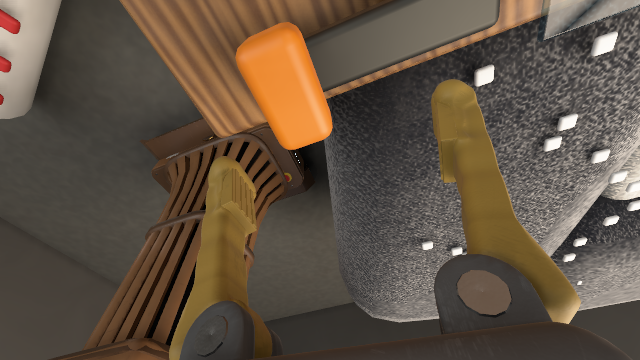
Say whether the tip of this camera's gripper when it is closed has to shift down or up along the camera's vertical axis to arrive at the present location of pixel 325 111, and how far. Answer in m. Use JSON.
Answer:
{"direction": "up", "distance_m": 0.036}

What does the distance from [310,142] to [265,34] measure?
85mm

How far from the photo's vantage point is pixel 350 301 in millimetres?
2070

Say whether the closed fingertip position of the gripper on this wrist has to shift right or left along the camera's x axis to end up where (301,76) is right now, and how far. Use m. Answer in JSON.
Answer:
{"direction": "left", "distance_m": 0.019}

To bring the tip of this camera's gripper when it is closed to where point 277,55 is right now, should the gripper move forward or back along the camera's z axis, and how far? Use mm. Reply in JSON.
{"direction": "forward", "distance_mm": 35}

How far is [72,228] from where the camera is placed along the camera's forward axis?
1.397 meters

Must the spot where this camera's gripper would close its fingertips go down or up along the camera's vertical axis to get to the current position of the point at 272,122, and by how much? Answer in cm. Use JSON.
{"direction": "up", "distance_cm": 2.7}

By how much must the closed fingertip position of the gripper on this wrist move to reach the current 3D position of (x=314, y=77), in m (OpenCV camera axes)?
(-0.010, -0.057, 0.054)

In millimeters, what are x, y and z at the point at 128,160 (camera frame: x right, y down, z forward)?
(-865, -88, 1142)

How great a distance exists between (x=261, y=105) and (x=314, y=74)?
0.046m

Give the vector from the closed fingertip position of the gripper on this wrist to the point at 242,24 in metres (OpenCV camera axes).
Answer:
(-0.080, -0.130, 0.108)

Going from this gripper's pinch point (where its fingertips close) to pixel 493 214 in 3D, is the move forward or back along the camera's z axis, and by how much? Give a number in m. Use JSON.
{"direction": "back", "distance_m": 0.070}

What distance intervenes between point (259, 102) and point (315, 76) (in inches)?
1.84

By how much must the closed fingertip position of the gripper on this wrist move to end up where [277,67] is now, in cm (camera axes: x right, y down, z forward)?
(-3.5, -5.8, 4.0)

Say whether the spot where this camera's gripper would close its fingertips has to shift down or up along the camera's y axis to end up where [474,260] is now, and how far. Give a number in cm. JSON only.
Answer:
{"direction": "down", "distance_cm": 3.7}

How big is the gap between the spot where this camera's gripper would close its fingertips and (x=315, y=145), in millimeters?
1012

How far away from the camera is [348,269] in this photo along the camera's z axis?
74.0cm

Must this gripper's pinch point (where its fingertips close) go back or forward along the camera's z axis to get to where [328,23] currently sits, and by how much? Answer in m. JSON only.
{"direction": "forward", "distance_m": 0.111}

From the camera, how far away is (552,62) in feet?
1.051

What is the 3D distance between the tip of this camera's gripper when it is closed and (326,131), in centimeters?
7.7
